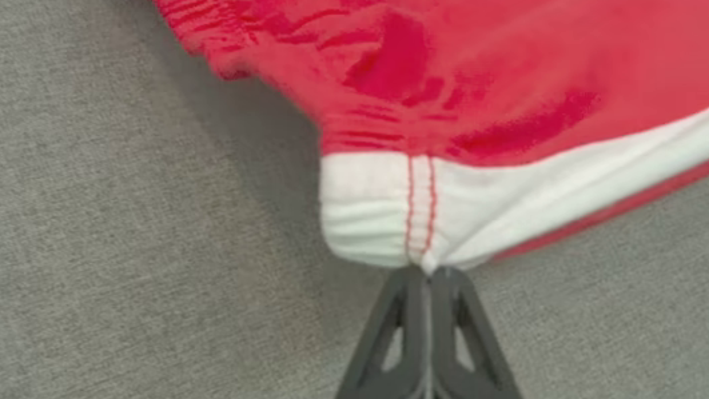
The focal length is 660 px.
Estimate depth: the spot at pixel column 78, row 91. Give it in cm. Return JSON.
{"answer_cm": 21.7}
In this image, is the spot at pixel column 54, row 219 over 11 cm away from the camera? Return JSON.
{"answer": true}
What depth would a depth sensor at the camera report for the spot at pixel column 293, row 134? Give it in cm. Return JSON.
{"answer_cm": 22.9}
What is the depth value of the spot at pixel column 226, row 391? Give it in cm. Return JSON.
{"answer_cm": 19.7}
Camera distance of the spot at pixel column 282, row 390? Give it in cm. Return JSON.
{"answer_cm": 20.1}
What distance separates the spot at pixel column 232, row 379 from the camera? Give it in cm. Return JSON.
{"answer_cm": 19.8}
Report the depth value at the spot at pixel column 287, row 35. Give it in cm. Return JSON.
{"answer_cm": 19.7}
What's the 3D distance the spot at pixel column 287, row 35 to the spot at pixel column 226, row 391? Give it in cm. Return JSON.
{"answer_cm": 10.8}
